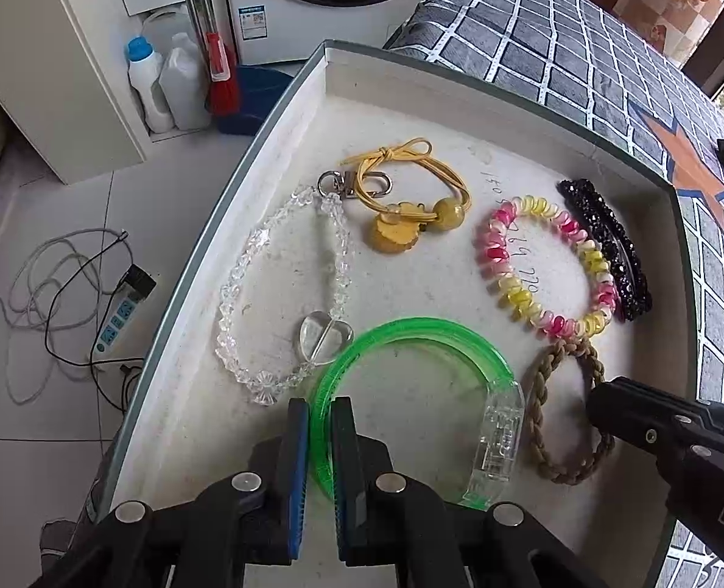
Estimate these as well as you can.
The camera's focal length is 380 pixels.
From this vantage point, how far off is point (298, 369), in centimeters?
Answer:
~13.4 cm
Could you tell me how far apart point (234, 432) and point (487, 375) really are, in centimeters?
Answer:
~9.8 cm
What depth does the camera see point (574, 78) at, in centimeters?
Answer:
~23.7 cm
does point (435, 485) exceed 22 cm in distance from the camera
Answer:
No
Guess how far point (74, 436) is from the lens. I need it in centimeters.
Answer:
~57.8 cm
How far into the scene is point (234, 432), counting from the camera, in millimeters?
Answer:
~124 mm
